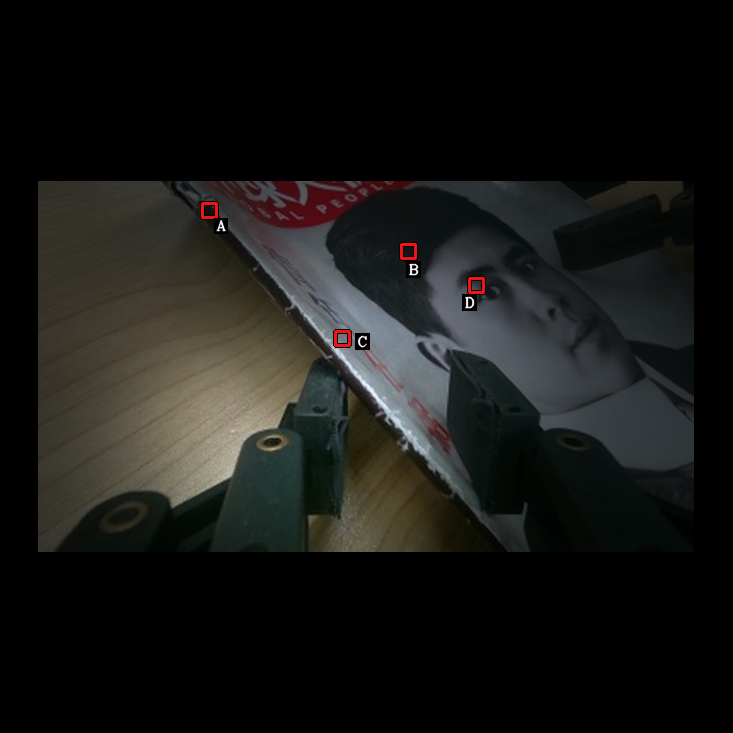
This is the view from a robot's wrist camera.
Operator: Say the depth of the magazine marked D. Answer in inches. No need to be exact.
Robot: Looks like 6 inches.
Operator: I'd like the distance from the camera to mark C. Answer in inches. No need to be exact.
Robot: That's 4 inches.
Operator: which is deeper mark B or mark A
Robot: Mark B is more distant.
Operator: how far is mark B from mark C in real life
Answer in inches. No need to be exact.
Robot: Roughly 3 inches.
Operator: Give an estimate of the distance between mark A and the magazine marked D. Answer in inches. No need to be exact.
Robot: It's about 4 inches.
